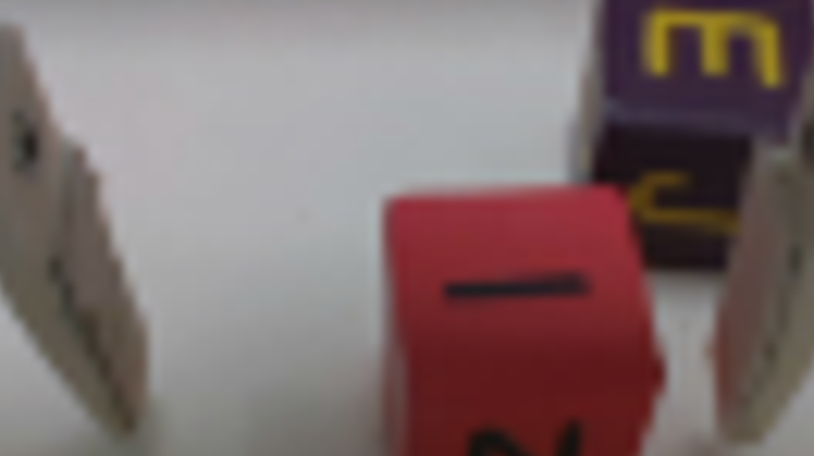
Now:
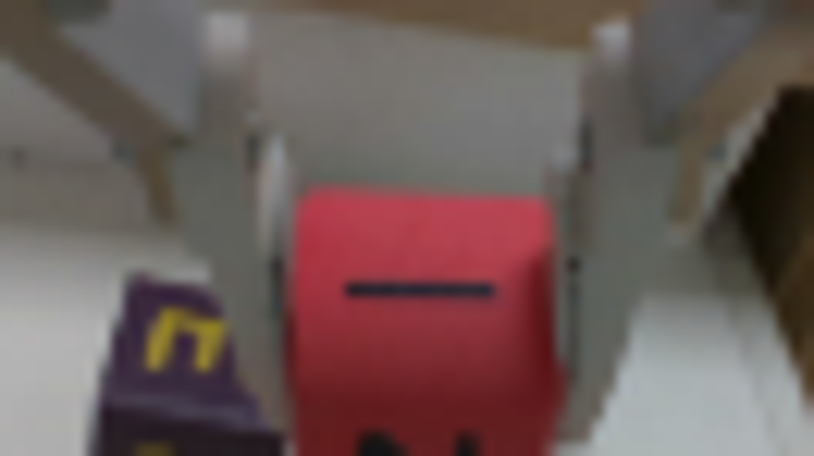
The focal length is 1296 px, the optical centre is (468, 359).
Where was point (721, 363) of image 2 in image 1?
out of view
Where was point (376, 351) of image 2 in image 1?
out of view
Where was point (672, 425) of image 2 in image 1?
out of view
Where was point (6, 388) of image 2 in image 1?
[458, 125]
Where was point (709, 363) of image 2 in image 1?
out of view
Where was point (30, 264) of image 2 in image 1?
out of view
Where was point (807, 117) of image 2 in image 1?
out of view
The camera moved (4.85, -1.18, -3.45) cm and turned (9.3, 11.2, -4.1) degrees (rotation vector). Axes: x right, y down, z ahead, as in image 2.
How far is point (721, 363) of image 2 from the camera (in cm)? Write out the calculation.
Match in image 1: out of view, so can't triangulate
Depth: about 33.1 cm
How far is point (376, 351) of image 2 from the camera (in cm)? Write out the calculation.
Match in image 1: out of view, so can't triangulate
Depth: about 17.2 cm
